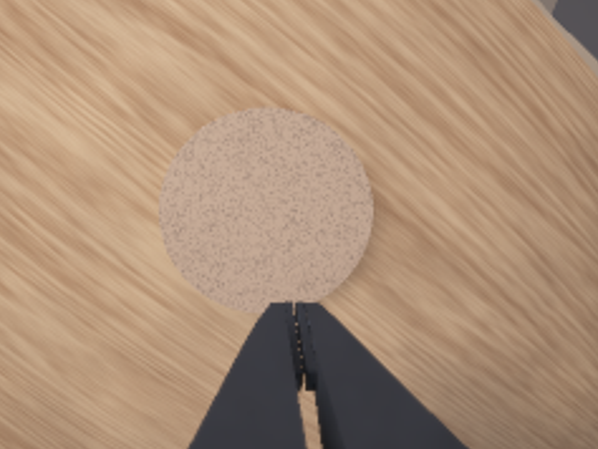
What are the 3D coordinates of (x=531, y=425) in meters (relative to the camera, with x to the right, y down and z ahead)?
(0.145, 0.126, 0.291)

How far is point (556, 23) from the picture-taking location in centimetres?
22.3

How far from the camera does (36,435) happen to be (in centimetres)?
26.7

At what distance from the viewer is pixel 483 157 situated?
0.237m

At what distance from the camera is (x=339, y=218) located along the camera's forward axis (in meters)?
0.236

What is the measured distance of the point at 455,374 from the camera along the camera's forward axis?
0.894ft

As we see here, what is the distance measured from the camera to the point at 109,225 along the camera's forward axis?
0.764 feet

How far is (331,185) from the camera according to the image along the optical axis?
0.758 feet

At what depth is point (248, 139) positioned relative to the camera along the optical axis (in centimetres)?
22.2

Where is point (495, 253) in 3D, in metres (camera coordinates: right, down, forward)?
(0.099, 0.016, 0.253)
